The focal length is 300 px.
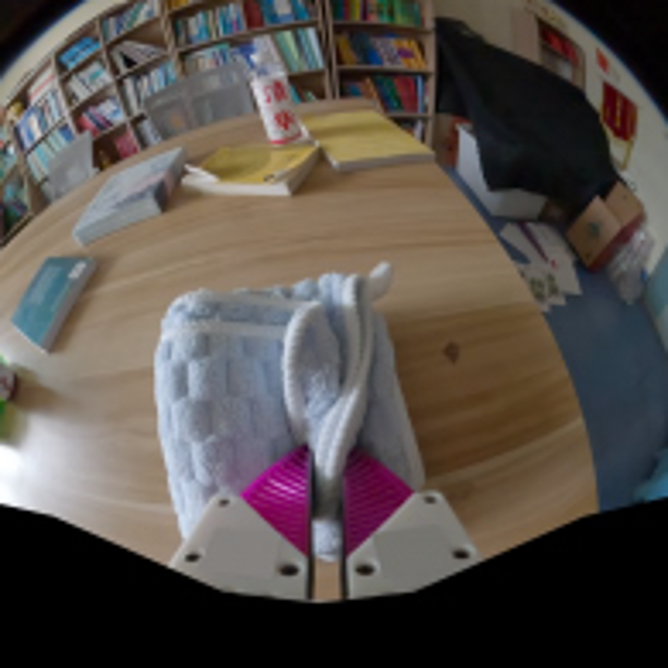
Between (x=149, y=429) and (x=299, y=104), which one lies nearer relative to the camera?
(x=149, y=429)

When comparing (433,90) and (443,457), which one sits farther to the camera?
(433,90)

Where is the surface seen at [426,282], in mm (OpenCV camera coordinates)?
(96, -53, 296)

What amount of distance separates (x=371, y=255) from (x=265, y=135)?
0.448 meters

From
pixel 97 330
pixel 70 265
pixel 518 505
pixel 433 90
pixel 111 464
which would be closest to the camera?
pixel 518 505

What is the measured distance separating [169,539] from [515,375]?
0.337m

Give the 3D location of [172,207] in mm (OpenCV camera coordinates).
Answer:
(-268, -214, 419)

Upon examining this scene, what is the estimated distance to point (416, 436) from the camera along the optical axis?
21.9 centimetres

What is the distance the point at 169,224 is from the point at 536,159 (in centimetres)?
156.7

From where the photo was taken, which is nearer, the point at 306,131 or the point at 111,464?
the point at 111,464

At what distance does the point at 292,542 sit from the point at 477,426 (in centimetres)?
19.4

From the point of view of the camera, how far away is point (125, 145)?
4.038 feet

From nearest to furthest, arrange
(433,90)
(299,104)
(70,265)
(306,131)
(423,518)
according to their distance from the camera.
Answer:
(423,518) < (70,265) < (306,131) < (299,104) < (433,90)

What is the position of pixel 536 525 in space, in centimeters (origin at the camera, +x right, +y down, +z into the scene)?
(17.2, 16.0, 16.2)

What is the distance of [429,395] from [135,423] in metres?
0.272

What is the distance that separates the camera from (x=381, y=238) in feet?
1.095

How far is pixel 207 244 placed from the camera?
35.3cm

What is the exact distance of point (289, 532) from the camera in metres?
0.079

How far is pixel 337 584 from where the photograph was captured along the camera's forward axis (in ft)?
0.524

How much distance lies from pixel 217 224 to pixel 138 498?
1.153ft

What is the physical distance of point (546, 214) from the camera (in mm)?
1346

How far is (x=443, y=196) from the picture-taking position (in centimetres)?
37.5

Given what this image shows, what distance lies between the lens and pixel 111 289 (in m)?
0.332
